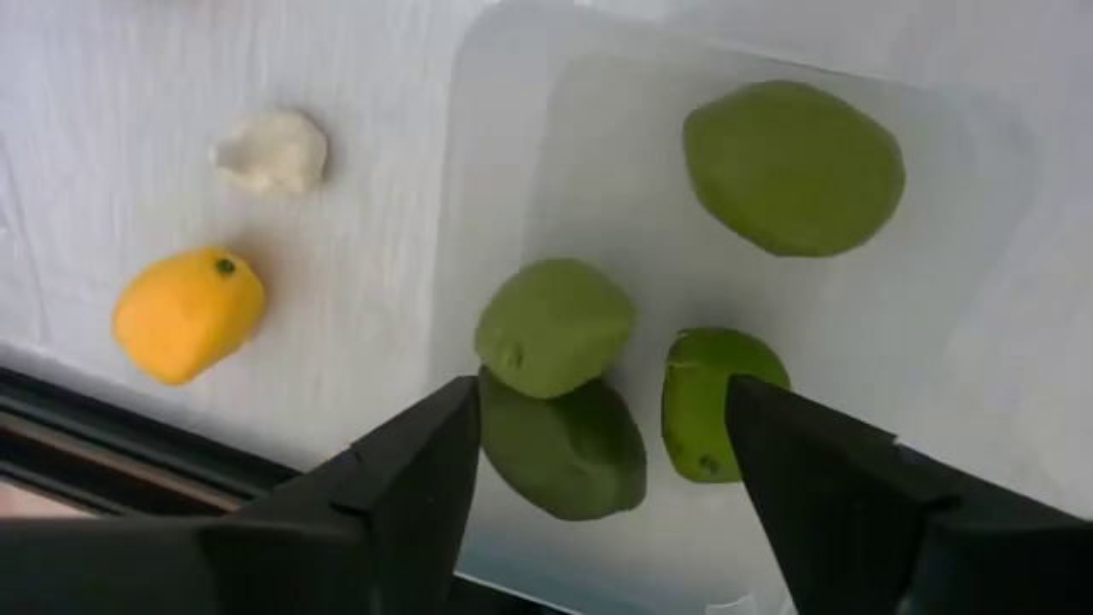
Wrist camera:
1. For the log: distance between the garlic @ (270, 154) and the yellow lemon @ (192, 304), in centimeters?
7.3
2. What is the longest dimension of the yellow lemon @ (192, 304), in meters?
0.068
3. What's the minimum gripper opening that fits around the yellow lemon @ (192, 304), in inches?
1.8
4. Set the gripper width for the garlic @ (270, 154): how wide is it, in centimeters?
4.3
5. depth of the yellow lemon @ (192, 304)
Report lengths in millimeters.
232
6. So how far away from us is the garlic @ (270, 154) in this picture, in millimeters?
217
